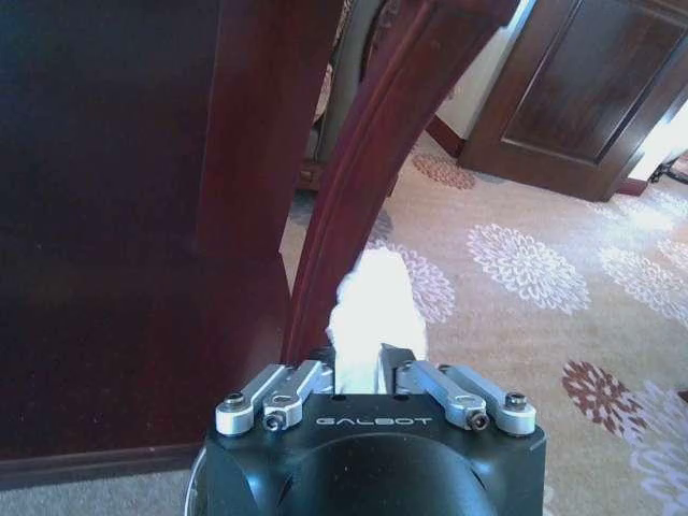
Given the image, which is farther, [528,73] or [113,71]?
[528,73]

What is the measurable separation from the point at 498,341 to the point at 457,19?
891mm

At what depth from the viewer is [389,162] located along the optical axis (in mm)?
429

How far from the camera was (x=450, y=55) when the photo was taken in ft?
1.116

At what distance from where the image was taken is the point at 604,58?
165.4cm

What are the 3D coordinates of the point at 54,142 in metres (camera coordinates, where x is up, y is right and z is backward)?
(0.200, -0.479, -0.700)

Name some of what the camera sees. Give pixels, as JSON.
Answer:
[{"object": "crumpled white tissue", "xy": [376, 312]}]

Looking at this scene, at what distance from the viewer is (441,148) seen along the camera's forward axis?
79.50 inches

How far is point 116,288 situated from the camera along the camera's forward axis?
29.61 inches

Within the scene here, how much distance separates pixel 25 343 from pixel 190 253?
327 millimetres

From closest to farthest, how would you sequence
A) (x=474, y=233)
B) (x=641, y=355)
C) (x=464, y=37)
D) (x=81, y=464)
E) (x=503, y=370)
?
(x=464, y=37) → (x=81, y=464) → (x=503, y=370) → (x=641, y=355) → (x=474, y=233)

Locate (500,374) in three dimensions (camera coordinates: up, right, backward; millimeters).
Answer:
(-261, 371, -966)

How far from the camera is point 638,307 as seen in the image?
1.387 meters

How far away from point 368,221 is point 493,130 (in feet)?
5.195

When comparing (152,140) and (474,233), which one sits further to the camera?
(474,233)

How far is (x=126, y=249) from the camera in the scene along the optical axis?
2.689 feet

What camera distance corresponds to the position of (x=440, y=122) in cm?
207.6

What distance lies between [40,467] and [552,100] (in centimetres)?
199.5
